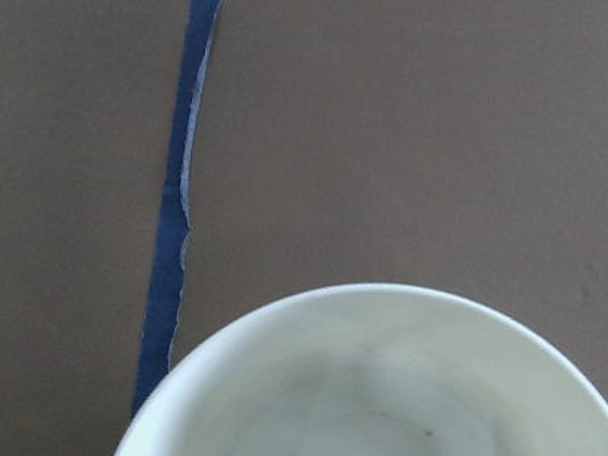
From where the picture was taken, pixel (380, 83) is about 20.7 cm away.
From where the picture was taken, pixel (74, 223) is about 20.3 cm away.
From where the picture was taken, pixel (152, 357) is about 19.4 cm away.
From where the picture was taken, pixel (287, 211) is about 20.0 cm away.
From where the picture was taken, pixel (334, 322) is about 17.7 cm away.
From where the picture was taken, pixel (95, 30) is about 21.5 cm away.
